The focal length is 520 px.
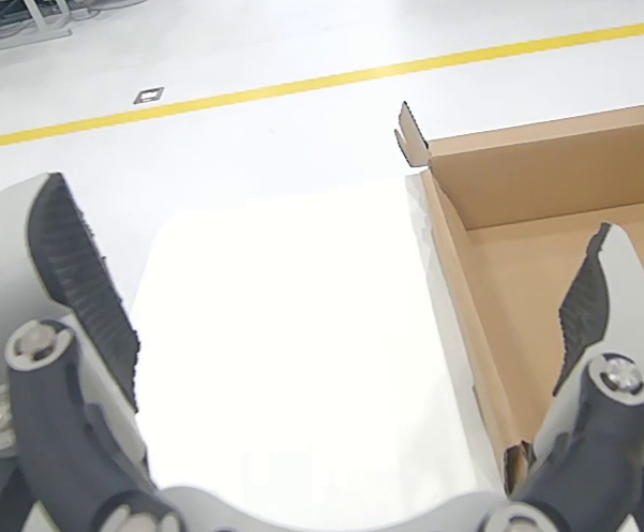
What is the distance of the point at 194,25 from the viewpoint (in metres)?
2.720

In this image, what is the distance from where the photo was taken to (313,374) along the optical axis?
13.94 inches

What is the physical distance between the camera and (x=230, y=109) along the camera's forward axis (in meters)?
2.006

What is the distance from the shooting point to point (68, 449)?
77mm

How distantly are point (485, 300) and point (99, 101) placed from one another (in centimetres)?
240.3

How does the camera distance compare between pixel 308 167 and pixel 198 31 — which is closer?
pixel 308 167

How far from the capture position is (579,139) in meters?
0.375

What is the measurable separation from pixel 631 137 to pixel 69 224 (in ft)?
1.321

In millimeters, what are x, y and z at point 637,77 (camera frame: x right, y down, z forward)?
(1090, -642, 1661)

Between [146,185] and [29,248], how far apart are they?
1799 mm

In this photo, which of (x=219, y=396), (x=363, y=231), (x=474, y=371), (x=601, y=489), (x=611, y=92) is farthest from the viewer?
(x=611, y=92)

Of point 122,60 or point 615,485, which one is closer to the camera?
point 615,485

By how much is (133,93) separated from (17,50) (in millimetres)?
1289

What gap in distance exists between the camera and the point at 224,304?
405 millimetres

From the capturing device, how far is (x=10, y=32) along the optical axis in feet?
10.553

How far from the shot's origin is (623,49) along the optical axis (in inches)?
70.24

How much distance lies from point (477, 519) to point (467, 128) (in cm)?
172.1

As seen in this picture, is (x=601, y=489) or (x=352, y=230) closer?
(x=601, y=489)

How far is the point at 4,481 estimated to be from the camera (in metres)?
0.083

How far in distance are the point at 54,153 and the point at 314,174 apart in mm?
1155

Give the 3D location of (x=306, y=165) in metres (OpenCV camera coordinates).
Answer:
(-0.049, -0.334, 1.692)

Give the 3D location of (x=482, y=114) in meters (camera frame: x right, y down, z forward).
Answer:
(0.550, -0.515, 1.690)

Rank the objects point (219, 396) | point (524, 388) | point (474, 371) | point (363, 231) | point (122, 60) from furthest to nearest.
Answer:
point (122, 60) > point (363, 231) > point (219, 396) > point (524, 388) > point (474, 371)
